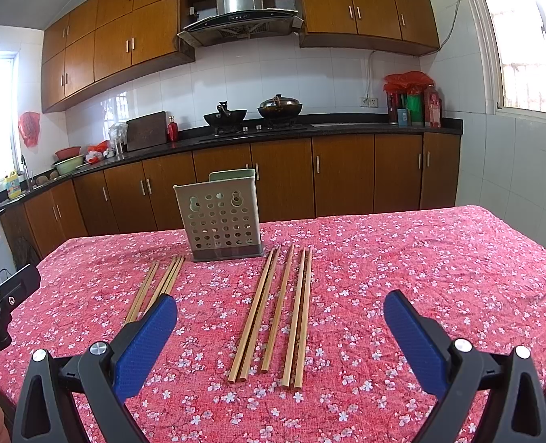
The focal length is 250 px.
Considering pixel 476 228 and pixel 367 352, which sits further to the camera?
pixel 476 228

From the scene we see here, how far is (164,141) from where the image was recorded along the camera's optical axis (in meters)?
1.960

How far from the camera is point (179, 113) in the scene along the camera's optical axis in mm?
1954

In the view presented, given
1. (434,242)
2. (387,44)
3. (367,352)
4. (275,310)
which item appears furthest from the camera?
(387,44)

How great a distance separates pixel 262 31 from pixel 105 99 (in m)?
1.651

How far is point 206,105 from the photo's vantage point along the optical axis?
6.345ft

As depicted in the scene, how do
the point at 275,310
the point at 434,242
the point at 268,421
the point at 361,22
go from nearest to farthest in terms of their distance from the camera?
the point at 268,421
the point at 275,310
the point at 434,242
the point at 361,22

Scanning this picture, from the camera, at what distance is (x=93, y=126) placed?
1.961 metres

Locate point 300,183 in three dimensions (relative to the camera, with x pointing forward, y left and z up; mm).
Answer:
(1602, -176, 248)

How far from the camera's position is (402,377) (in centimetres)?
18.7

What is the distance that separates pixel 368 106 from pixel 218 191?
6.656 feet

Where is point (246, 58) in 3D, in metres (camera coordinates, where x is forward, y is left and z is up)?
(1.772, 0.230, 1.377)

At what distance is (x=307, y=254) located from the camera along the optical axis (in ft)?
1.402

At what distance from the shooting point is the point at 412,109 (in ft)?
5.495

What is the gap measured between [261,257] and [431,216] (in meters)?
0.421

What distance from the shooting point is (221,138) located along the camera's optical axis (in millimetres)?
1562

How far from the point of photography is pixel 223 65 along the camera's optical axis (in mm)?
1796

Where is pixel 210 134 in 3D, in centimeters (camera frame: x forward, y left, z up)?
(200.5, 53.8, 74.5)

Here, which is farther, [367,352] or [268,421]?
[367,352]

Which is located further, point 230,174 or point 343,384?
point 230,174

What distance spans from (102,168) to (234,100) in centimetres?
120.7

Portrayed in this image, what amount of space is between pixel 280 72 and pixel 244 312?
204.3 cm

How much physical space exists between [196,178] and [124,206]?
655 millimetres
